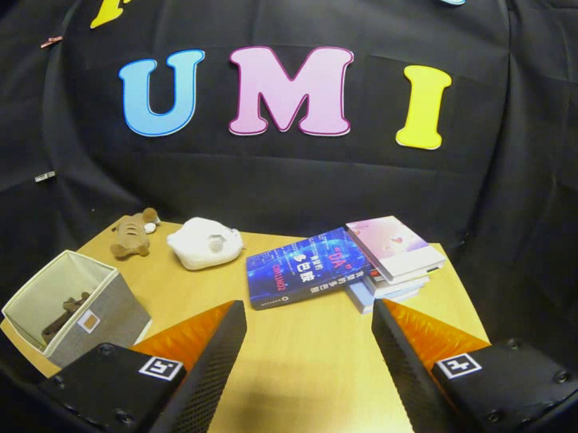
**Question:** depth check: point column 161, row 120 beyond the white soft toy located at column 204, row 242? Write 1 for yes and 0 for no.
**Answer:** 1

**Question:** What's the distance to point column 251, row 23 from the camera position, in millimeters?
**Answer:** 566 mm

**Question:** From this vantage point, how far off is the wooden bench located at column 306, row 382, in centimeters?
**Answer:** 36.1 cm

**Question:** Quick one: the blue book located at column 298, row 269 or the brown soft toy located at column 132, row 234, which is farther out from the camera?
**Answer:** The brown soft toy

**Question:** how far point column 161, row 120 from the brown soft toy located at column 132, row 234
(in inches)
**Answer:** 17.2 in

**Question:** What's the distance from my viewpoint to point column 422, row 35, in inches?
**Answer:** 20.5 in

